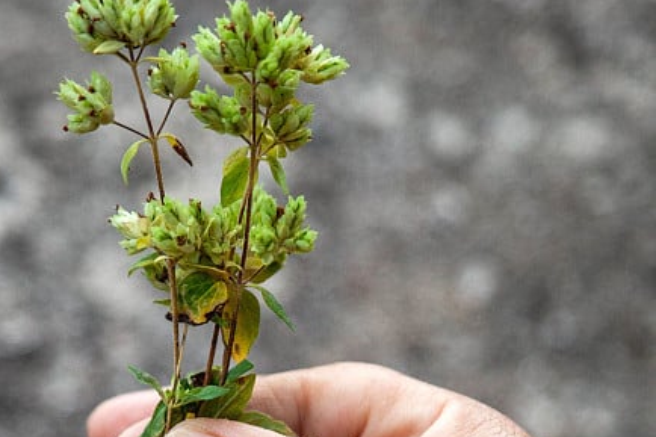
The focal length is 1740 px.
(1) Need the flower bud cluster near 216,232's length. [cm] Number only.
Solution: 3.9
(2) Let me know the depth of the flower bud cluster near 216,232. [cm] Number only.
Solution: 32.9
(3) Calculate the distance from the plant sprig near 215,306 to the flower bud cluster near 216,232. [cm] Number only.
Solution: 1.8
